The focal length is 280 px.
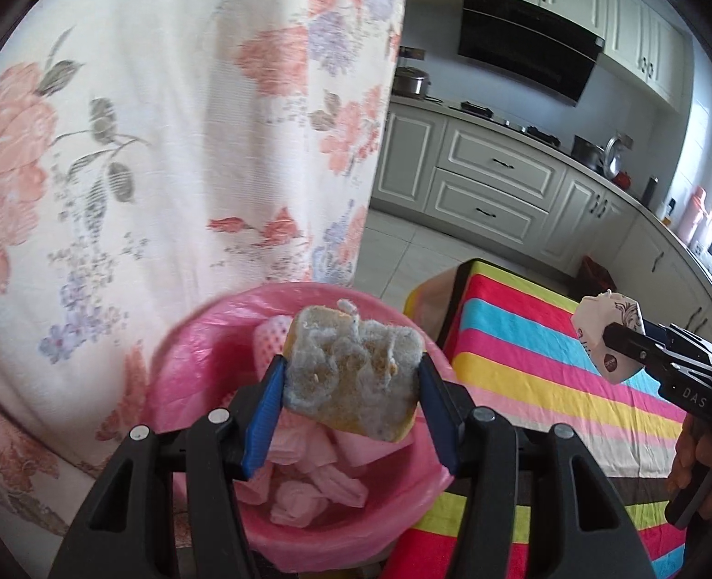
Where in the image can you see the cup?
(603, 333)

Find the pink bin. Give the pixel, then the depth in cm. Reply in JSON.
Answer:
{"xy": [206, 356], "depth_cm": 23.1}

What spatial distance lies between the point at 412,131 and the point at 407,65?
73.8 cm

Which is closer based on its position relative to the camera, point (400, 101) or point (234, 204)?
point (234, 204)

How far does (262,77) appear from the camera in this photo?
0.158 metres

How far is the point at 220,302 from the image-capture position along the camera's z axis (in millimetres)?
245

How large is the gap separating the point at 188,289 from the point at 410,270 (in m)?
1.322

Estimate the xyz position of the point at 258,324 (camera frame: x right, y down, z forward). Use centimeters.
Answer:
(-9.9, 3.6, 27.7)

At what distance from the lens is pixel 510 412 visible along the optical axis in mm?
272

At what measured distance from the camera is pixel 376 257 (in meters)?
1.508

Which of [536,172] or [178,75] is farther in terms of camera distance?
[536,172]

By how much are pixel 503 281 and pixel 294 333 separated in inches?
17.32

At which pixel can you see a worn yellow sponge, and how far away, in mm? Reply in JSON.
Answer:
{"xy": [353, 375], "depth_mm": 110}

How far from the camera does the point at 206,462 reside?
53mm

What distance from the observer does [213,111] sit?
15.7 centimetres

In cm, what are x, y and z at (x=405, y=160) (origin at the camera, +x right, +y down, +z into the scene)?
(30.0, -77.2, 157.0)

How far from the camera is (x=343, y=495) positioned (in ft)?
0.785

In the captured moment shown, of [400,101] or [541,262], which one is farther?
[541,262]

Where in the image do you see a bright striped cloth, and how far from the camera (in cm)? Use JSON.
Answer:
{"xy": [538, 370], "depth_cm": 31.8}

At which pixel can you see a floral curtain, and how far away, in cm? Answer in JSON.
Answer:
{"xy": [169, 149], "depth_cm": 14.6}

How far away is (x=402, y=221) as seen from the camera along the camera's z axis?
6.037 feet

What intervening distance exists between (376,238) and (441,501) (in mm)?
1526

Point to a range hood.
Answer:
(529, 42)
